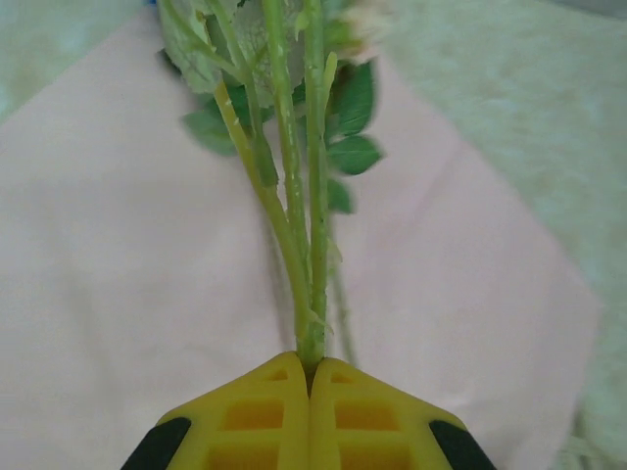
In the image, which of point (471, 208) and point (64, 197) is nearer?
point (64, 197)

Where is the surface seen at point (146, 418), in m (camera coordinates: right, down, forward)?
(-0.104, 0.117, 0.248)

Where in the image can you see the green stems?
(294, 215)

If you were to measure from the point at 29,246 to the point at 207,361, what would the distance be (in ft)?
0.434

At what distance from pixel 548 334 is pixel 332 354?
252 millimetres

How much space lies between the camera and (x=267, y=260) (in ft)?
0.947

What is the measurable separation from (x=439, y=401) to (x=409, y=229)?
0.507ft

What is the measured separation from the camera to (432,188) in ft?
1.165

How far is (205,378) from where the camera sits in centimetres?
26.4

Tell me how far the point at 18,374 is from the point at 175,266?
0.108m

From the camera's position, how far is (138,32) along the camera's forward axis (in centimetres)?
26.6

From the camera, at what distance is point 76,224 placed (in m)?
0.242

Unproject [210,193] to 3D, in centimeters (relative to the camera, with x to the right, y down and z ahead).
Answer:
(-6.9, -3.2, 27.6)

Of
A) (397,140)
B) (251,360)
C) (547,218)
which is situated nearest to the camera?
(251,360)

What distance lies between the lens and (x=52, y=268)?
0.770 feet

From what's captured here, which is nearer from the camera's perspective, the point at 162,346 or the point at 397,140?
the point at 162,346

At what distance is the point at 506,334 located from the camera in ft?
1.233

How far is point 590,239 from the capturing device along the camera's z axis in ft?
1.455
